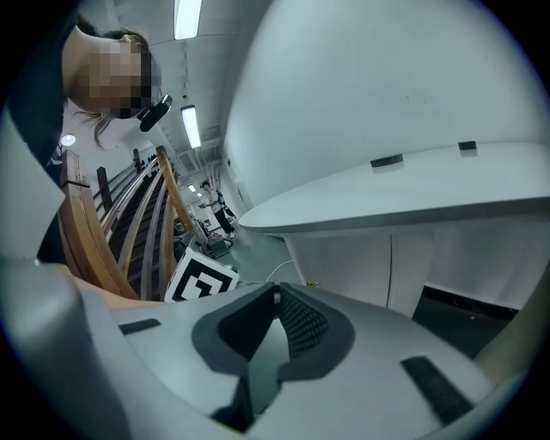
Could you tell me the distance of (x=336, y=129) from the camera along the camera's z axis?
2.008ft

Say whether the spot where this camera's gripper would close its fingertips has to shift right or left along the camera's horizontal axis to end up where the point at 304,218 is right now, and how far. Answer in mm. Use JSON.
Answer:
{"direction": "right", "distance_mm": 34}

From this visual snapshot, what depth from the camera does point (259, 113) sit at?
1151mm

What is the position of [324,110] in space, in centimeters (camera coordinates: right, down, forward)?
(27.9, -62.8, 60.7)

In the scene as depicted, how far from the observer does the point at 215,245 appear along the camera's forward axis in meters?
2.474

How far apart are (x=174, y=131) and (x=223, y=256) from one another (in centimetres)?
295.4

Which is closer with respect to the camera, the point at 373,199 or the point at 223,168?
the point at 373,199

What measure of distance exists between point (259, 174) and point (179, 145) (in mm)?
2715

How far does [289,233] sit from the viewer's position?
0.437 ft

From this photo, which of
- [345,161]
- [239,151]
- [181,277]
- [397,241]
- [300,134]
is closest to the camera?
[181,277]

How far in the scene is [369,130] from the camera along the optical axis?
468mm

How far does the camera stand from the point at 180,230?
2.148 meters

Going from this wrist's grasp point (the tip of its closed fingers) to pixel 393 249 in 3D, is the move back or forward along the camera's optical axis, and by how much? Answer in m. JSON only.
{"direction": "forward", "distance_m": 0.044}

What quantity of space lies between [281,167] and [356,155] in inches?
31.28

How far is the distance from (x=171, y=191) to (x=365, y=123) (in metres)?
2.871

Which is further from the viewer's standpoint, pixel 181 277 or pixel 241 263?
pixel 241 263

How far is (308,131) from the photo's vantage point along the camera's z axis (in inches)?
30.99

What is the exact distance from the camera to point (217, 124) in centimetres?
262.7

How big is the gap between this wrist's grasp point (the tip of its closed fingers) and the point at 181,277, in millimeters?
102

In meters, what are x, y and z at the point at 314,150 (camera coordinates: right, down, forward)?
(0.261, -0.469, 0.832)

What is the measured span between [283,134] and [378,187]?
1.132 m

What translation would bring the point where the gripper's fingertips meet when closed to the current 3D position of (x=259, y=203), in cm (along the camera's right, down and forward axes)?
(-32.4, -33.0, 232.1)

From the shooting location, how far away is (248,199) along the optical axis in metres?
2.965

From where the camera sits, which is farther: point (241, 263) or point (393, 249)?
point (241, 263)

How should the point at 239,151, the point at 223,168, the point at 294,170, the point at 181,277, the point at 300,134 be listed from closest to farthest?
1. the point at 181,277
2. the point at 300,134
3. the point at 294,170
4. the point at 239,151
5. the point at 223,168

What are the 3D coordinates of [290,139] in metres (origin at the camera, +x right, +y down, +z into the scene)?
(0.111, -0.648, 0.979)

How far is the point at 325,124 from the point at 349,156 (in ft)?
0.819
